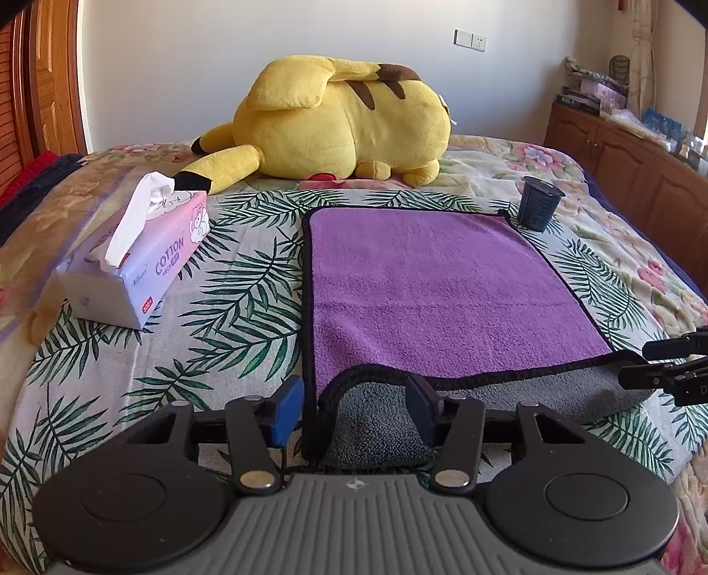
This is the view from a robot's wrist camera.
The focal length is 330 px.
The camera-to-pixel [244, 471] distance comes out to 6.1 centimeters.
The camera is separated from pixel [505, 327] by 25.0 centimeters.
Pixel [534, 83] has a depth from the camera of 124.4 centimeters.
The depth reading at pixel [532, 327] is 25.4 centimeters.
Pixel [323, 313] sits 24.1 centimeters from the camera.
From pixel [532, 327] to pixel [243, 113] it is 48.4 centimeters.
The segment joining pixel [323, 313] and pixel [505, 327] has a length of 14.7 centimeters.
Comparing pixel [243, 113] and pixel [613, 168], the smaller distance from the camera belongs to pixel [243, 113].
